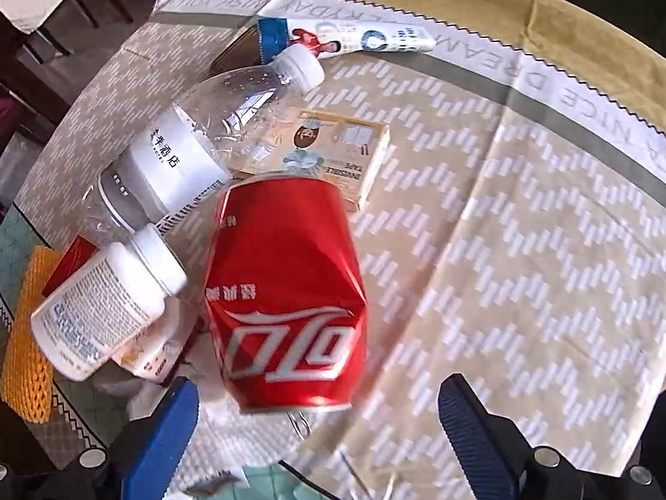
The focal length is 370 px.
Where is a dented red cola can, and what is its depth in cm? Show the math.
Position in the image: (285, 297)
Edges: (273, 175), (296, 411)
Size in pixels = √((296 − 273)² + (411 − 175)²) = 237 px
Real size ≈ 10.5 cm
Distance from the camera = focal length × real size / size in pixels = 370 × 10.5 / 237 = 16.4 cm
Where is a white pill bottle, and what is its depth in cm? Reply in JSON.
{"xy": [115, 295], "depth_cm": 15.4}
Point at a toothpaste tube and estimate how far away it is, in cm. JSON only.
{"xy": [325, 37], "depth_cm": 20.4}
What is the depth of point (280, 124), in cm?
22.7
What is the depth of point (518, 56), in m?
0.218
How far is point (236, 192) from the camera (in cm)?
16.8
